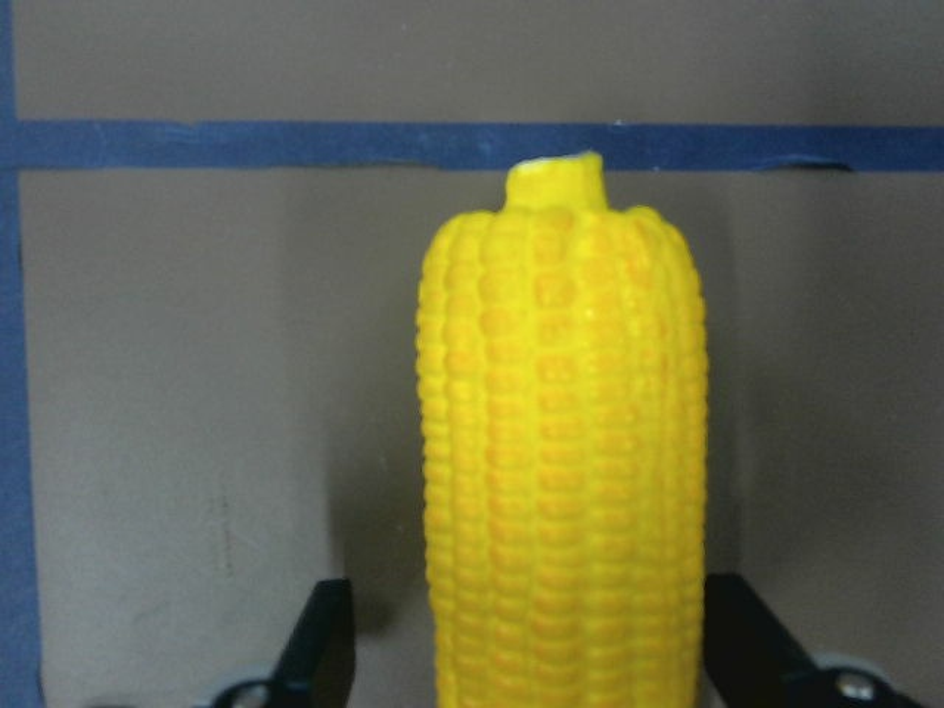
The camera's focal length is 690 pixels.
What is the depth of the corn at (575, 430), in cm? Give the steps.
Actual size ≈ 4.8 cm
Opposite edges: (422, 430), (704, 430)
Apparent size = 704 − 422 = 282 px
Depth = focal length × actual size / apparent size = 690 × 4.8 / 282 = 11.7 cm
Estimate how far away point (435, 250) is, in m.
0.119
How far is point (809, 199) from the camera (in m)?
0.151
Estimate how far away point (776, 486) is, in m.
0.156
